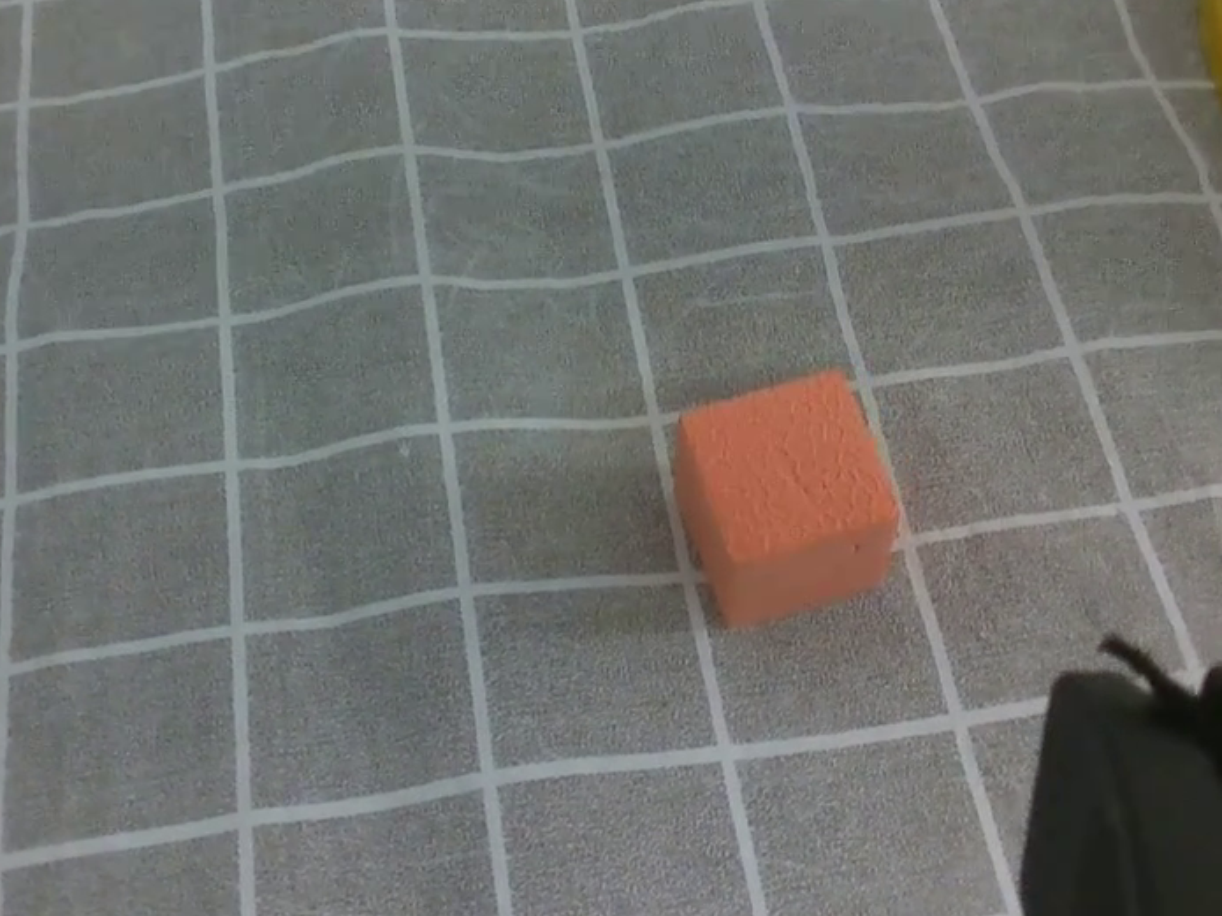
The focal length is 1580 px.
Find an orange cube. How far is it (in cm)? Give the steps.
Position in the image: (783, 473)
Edges: (755, 392), (817, 605)
Size in pixels = √((817 - 755)² + (605 - 392)²) = 222 px
Actual size ≈ 4.6 cm
Distance from the camera = focal length · actual size / size in pixels = 1580 · 4.6 / 222 = 32.7 cm
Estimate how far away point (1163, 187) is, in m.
0.389
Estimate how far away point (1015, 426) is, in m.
0.355
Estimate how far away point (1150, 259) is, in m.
0.378
